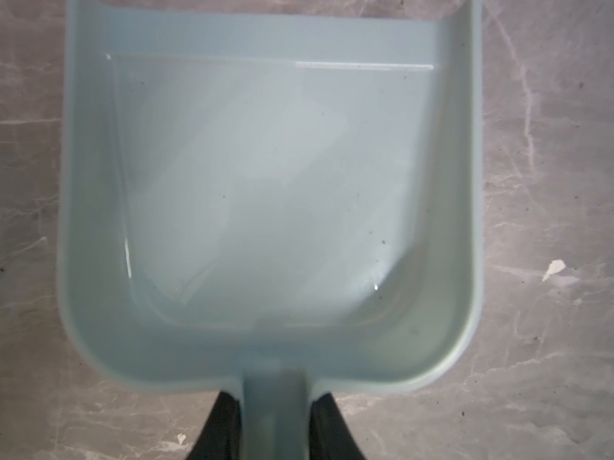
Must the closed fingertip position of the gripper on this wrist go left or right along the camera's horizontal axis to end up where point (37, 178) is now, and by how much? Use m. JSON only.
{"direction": "left", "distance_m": 0.152}

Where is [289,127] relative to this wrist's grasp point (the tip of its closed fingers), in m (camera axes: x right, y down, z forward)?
(0.004, -0.092, 0.019)

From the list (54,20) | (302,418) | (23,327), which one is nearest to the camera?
(302,418)

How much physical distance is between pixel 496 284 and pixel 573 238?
0.145ft

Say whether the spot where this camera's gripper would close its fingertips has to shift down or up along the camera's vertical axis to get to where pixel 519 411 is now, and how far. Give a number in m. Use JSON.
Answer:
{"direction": "down", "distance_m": 0.053}

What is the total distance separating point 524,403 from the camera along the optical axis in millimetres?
174

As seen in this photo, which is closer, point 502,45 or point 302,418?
point 302,418

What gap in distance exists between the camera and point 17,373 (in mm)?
157

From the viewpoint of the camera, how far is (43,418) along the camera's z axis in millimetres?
163

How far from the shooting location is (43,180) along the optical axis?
138mm

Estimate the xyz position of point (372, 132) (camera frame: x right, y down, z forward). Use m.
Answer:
(0.031, -0.044, 0.128)

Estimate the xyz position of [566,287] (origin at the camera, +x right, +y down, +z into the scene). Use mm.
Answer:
(142, 30, 163)

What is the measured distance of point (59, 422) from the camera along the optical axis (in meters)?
0.164

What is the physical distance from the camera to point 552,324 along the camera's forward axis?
0.167m

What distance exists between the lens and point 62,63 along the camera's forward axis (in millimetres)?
129

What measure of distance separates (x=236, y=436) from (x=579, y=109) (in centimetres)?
20.4

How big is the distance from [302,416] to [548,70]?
7.34 inches

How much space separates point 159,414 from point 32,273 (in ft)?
0.398

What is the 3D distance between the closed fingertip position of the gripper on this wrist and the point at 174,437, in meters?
0.137

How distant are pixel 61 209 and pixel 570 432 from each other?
0.329 m

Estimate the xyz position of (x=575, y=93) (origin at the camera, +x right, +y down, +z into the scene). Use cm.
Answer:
(13.3, -6.4, 14.7)

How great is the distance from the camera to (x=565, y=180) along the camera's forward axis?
154 mm

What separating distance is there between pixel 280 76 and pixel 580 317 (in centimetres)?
20.5

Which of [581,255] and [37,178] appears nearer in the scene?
[37,178]

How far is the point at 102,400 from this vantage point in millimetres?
163

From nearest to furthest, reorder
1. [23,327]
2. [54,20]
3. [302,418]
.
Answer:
[302,418], [54,20], [23,327]
